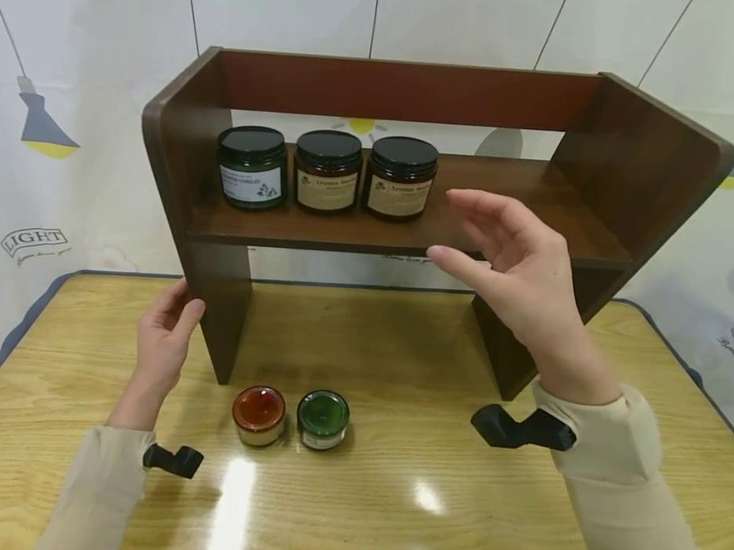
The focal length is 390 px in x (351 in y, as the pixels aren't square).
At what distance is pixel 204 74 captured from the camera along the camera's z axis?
330mm

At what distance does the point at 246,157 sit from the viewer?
0.32 metres

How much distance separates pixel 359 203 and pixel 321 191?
58 mm

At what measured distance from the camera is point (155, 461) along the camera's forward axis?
13.53 inches

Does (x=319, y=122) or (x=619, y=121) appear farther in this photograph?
(x=319, y=122)

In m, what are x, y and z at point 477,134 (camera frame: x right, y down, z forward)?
(0.138, -0.197, 0.511)

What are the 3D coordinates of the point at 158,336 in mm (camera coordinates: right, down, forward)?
(-204, 67, 363)

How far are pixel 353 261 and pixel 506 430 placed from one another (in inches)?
15.95

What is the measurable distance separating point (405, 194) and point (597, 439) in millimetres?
234

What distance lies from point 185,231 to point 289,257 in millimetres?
323

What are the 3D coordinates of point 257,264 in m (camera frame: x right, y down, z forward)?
(-0.184, -0.019, 0.641)

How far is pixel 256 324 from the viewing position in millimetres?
610

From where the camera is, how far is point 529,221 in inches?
10.35

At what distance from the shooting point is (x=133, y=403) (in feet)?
1.12

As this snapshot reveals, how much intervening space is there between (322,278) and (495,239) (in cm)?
38.9

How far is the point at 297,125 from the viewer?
0.49m

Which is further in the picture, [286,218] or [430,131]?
[430,131]

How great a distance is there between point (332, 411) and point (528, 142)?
0.45 m

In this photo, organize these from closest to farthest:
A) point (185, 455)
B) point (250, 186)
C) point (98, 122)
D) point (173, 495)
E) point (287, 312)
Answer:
point (250, 186)
point (185, 455)
point (173, 495)
point (98, 122)
point (287, 312)

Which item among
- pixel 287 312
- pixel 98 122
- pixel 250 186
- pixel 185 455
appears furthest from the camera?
pixel 287 312

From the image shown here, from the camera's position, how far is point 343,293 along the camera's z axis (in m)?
0.67

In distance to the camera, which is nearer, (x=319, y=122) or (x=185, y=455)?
(x=185, y=455)

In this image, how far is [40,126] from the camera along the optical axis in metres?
0.43
